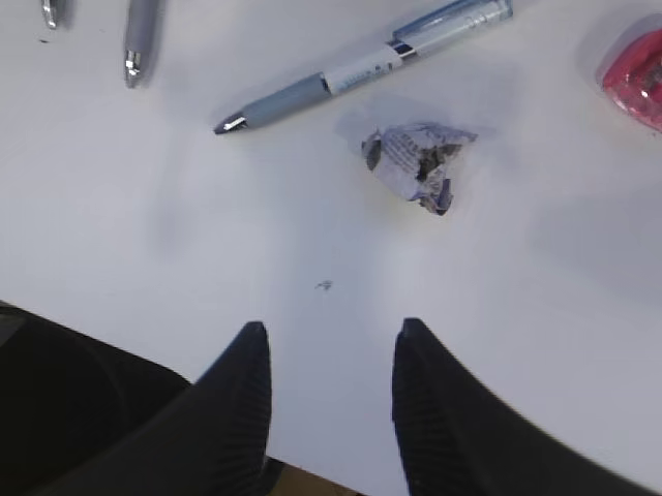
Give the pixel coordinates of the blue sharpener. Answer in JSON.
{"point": null}

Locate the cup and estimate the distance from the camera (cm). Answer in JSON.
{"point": null, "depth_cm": null}

distance camera the surface at 626,152
[cm] Answer in JSON.
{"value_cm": 22.7}

Check whether the distance from the camera to the surface at 412,29 exceeds 12 cm. Answer in JSON.
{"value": true}

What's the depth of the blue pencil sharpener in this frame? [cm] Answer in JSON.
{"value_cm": null}

